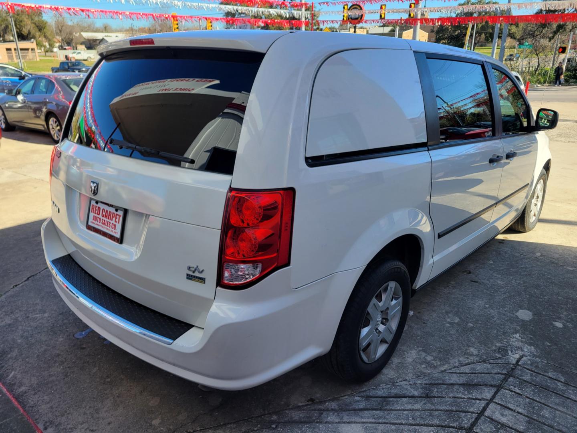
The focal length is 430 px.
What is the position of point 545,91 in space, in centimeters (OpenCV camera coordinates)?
(1636, -796, 2759)

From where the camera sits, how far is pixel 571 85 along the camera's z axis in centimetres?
3362

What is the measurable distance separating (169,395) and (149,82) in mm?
1686

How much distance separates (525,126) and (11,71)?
2000 cm

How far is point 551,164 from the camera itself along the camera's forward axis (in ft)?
27.0

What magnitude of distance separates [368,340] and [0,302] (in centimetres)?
284

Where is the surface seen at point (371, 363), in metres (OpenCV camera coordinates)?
(0.48, 0.84, 2.49)

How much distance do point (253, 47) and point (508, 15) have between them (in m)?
21.4

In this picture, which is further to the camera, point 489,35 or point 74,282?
point 489,35

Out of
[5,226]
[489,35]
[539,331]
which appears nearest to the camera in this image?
[539,331]

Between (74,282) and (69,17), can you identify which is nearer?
(74,282)

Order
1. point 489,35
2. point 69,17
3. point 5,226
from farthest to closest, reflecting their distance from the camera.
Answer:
point 489,35, point 69,17, point 5,226

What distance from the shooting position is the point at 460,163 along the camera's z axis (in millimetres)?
2854

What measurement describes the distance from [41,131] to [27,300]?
9409 mm

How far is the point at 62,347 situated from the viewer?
2.83 meters

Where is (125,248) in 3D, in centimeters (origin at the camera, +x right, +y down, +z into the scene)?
(-78, 15, 207)

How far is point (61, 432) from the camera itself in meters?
2.17

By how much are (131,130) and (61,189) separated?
0.70m

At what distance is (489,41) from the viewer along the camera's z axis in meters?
67.8

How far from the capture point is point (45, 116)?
10109 mm

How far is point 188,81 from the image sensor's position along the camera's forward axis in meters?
2.02

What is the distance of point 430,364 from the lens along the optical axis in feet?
8.80

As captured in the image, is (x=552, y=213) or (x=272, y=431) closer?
(x=272, y=431)
